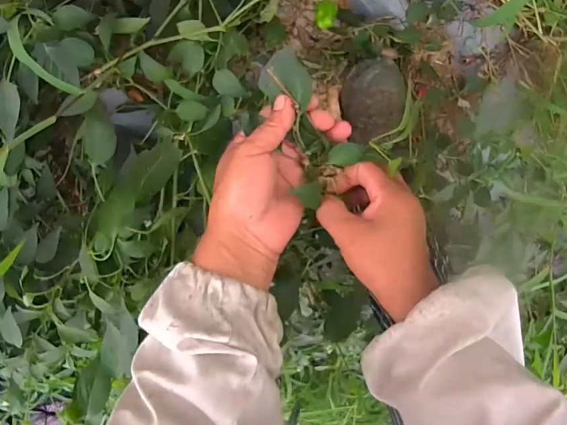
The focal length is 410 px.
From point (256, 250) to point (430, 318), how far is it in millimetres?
136

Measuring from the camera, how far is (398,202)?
311mm

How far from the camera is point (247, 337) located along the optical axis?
281 mm

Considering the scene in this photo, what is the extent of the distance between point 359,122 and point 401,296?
361 millimetres

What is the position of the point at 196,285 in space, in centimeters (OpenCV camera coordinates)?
(-6.3, 5.1, 28.8)

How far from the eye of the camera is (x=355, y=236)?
0.309 metres

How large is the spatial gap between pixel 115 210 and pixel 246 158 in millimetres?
114

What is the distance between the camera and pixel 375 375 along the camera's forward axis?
1.034ft

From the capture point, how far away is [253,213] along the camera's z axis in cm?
30.4

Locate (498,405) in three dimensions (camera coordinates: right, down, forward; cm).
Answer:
(14.7, 12.8, 22.9)

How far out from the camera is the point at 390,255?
29.8 centimetres

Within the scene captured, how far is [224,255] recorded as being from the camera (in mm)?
296

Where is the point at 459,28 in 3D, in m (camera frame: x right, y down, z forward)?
(0.237, -0.269, 0.499)

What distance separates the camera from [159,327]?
269mm

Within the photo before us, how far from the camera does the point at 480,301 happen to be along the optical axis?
0.844 feet
